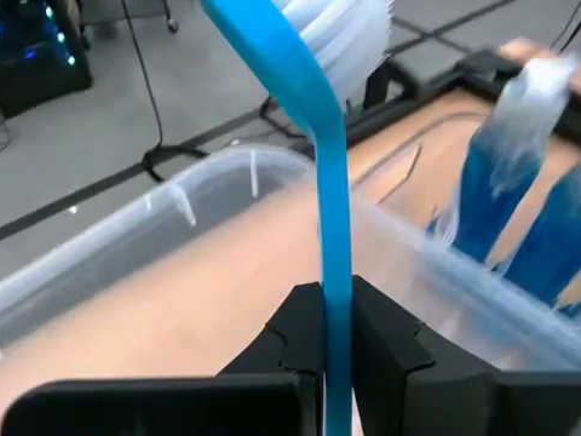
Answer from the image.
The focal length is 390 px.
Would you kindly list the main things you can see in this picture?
Blue brush with white bristles, clear plastic bin, blue items at right, black gripper, cables
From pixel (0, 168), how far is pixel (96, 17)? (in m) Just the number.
1.22
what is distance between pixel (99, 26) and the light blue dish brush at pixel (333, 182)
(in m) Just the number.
3.17
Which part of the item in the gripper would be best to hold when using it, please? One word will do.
Handle
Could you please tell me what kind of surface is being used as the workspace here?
A light tan tabletop
